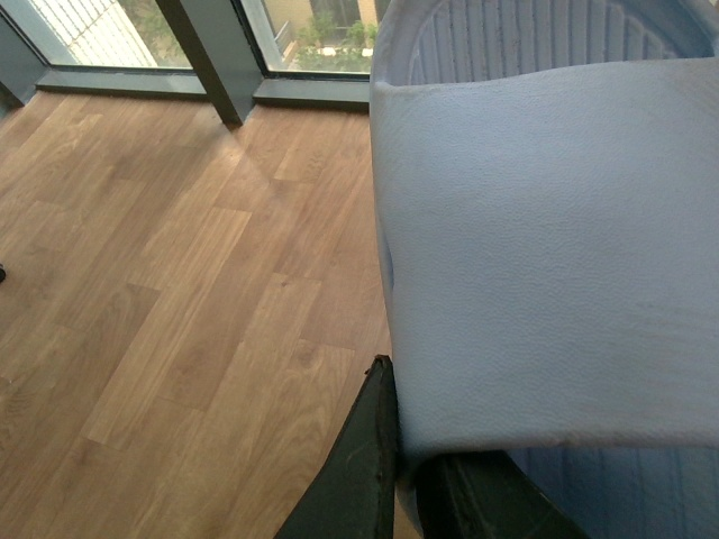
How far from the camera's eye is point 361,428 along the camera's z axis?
0.070 m

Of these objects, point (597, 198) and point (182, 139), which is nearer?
point (597, 198)

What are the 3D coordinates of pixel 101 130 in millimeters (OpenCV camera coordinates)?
(-757, -426, 1307)

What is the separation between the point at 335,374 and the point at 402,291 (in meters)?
0.668

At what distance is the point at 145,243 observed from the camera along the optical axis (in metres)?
1.000

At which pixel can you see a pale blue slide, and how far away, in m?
(538, 248), 0.072 m

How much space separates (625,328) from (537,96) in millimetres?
47

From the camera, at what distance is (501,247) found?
0.073 metres

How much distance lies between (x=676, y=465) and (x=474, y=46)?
11.2 centimetres

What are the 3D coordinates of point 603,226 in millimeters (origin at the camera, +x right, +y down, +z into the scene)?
(39, -8, 71)

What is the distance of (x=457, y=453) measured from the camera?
0.212ft

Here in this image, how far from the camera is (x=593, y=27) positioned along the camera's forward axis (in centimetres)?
11.1

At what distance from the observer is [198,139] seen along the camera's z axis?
117.1cm

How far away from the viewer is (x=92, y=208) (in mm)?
1111

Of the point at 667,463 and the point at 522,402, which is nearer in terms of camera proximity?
the point at 522,402

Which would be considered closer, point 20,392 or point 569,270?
point 569,270

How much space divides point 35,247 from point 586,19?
1.279m

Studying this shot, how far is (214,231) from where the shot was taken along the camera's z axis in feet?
3.188
